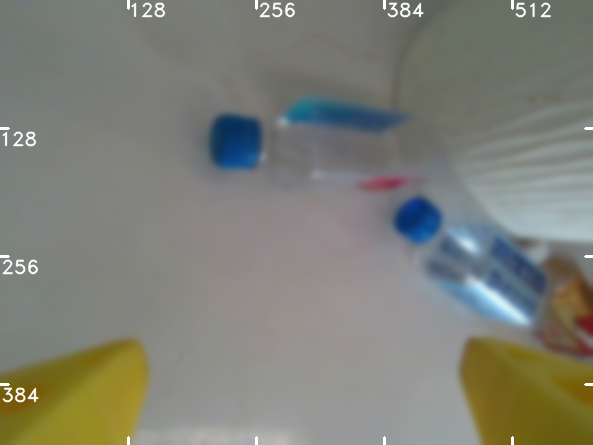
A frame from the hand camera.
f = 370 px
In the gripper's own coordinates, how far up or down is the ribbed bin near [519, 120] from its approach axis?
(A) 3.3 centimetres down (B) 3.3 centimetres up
(B)
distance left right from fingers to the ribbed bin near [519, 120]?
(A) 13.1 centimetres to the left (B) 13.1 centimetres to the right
(B)
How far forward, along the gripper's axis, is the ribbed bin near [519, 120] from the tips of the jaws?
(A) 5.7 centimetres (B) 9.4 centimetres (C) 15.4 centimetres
(C)
